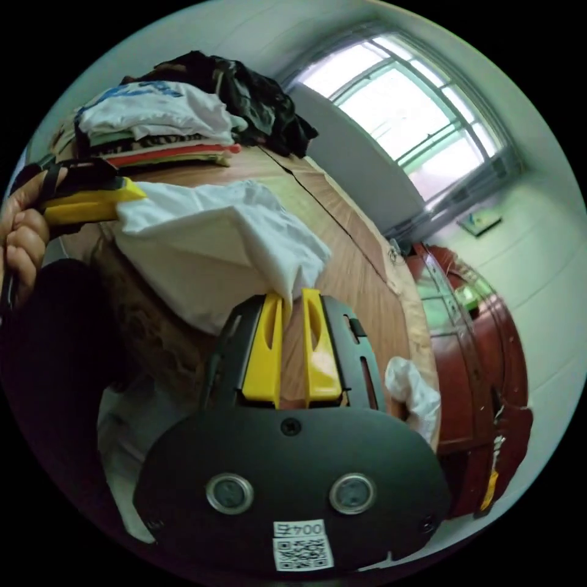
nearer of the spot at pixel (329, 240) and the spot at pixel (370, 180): spot at pixel (329, 240)
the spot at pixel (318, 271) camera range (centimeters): 40
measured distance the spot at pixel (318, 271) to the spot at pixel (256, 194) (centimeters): 24
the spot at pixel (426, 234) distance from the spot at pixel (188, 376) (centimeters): 261
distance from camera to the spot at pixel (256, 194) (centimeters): 37
